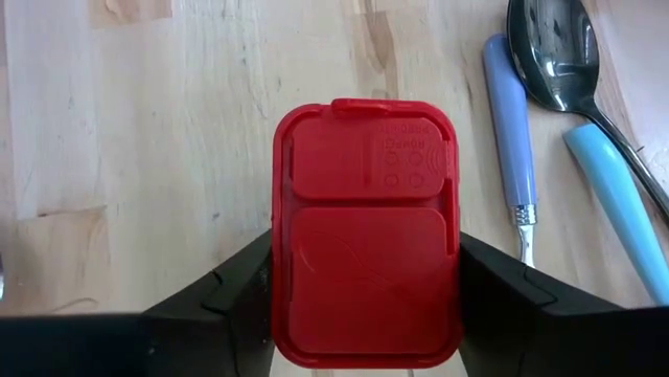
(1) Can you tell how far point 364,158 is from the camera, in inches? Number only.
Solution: 3.3
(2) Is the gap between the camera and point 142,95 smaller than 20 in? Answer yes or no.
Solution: yes
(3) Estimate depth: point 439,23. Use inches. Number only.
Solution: 6.9
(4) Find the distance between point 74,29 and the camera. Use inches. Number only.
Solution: 6.9
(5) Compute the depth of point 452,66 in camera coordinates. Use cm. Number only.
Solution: 17.2
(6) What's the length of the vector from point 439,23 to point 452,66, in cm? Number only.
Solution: 2.4
